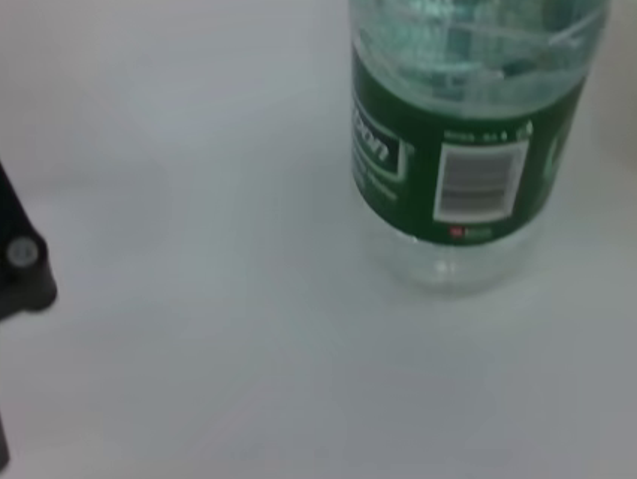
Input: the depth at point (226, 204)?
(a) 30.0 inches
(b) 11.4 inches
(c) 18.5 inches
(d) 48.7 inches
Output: (b) 11.4 inches
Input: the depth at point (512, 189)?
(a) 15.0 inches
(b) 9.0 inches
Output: (b) 9.0 inches
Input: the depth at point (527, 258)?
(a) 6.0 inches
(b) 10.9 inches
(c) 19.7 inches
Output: (b) 10.9 inches
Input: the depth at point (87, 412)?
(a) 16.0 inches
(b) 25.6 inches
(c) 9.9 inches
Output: (c) 9.9 inches
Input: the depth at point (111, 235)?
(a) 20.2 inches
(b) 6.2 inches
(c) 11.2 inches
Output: (c) 11.2 inches
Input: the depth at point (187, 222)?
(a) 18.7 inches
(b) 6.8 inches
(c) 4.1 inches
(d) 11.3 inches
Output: (d) 11.3 inches
